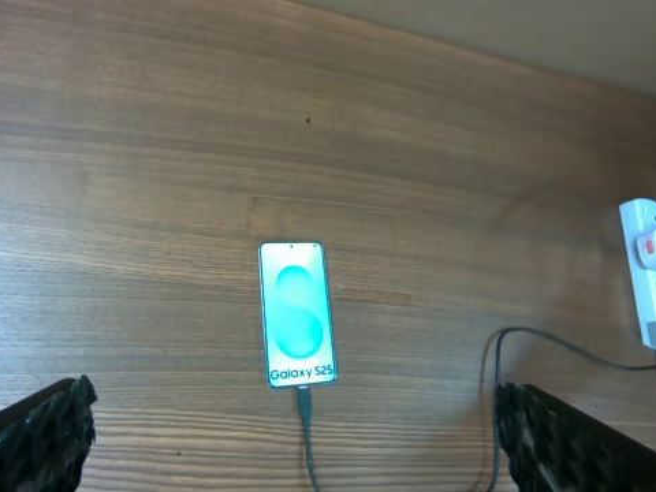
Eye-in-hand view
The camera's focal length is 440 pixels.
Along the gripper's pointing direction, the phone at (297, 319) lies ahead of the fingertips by 12 inches.
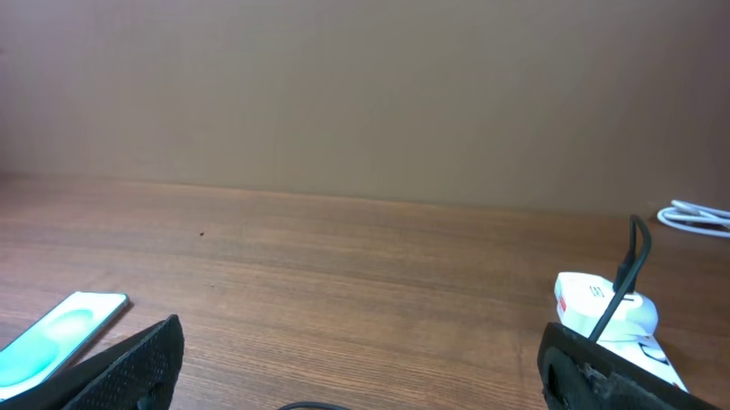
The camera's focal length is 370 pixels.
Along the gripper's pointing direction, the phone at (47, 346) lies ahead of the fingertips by 7 inches.
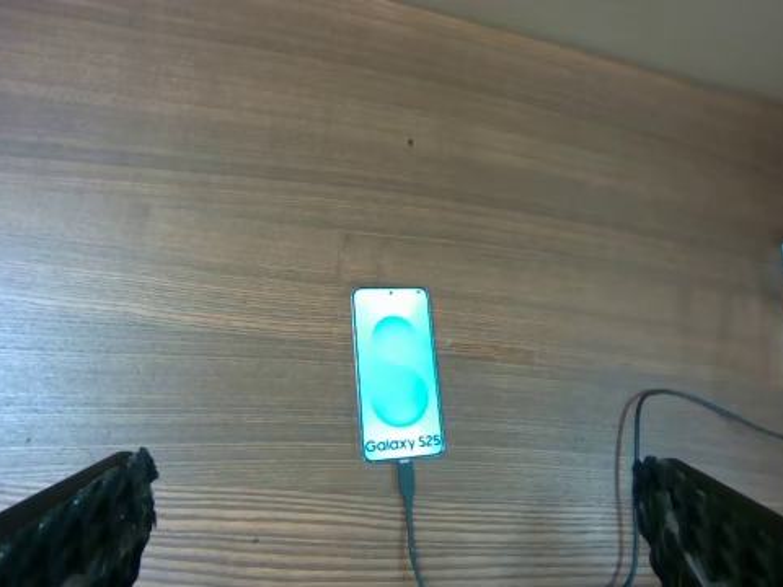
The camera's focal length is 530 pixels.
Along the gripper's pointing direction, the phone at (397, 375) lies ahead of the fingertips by 12 inches.
